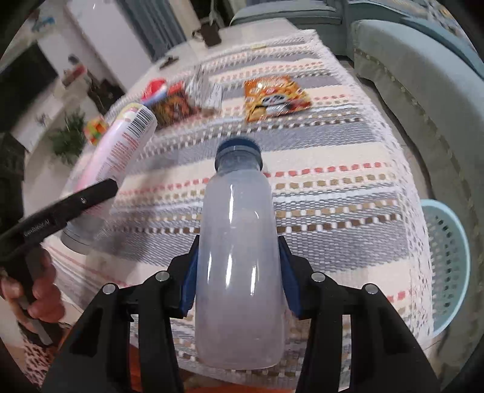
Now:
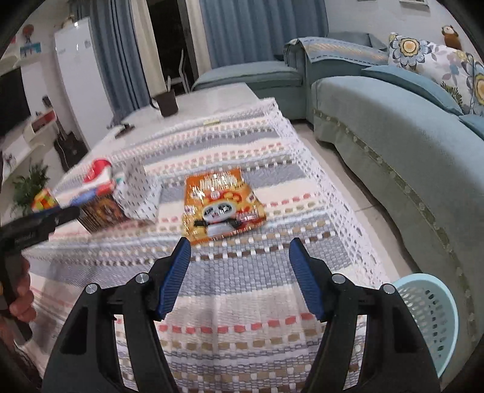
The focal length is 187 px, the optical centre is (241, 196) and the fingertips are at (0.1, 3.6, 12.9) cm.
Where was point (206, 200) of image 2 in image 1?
[263, 94]
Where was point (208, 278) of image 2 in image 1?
[268, 140]
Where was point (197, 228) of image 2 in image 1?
[258, 108]
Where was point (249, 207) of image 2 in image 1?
[298, 96]
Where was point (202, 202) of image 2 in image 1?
[260, 95]
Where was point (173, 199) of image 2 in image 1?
[234, 97]
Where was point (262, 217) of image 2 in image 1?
[308, 102]
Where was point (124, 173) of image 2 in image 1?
[193, 76]
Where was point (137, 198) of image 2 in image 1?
[205, 94]
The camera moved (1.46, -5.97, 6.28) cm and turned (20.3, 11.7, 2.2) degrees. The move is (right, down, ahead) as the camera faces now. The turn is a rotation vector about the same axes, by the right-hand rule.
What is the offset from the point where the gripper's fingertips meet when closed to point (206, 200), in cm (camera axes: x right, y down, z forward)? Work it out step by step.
Same point in image 1: (263, 94)
Lens distortion: too large to triangulate
Depth by eye ≈ 21.2 cm
Right of the camera = (x − centre x) × depth ÷ focal length = (206 − 241) × 21.2 ÷ 187 = -4.0 cm
Down from the camera = (y − centre y) × depth ÷ focal length = (200 − 196) × 21.2 ÷ 187 = 0.5 cm
From the fingertips = (right, down, depth) − fingertips = (-4.0, 0.5, 21.2) − (0.1, 3.6, 12.9) = (-4.1, -3.1, 8.3) cm
Would the fingertips close on that exact spot? no
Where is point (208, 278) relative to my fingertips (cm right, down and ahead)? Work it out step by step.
Same point in image 1: (268, 140)
Lens distortion: too large to triangulate
Depth by eye ≈ 14.9 cm
Right of the camera ≈ -2.9 cm
Down from the camera ≈ 7.1 cm
From the fingertips = (right, down, depth) − fingertips = (-2.9, 7.1, 14.9) − (0.1, 3.6, 12.9) = (-3.0, 3.5, 2.0) cm
Would the fingertips close on that exact spot? no
